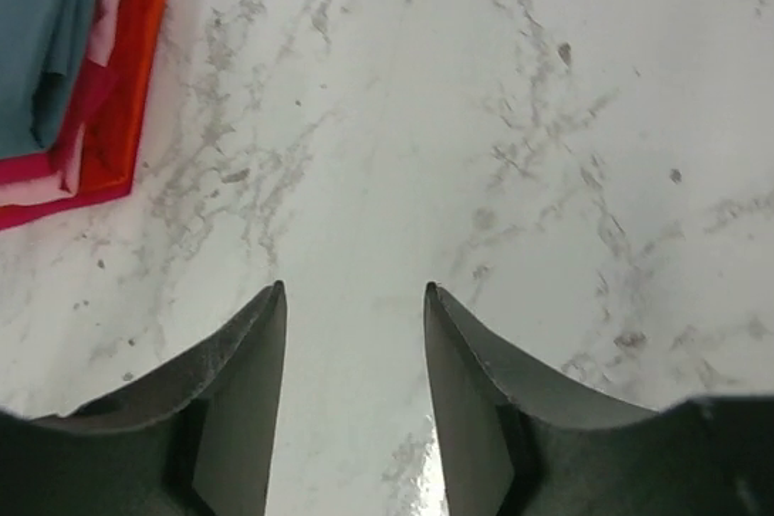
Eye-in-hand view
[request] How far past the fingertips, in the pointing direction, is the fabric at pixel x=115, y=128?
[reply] Roughly 278 mm
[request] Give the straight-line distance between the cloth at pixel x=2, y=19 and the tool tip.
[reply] Roughly 429 mm
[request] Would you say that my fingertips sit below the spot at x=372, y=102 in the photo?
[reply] Yes
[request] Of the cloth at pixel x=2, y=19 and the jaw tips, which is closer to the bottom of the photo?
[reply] The jaw tips
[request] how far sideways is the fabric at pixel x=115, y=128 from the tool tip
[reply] Left: 200 mm
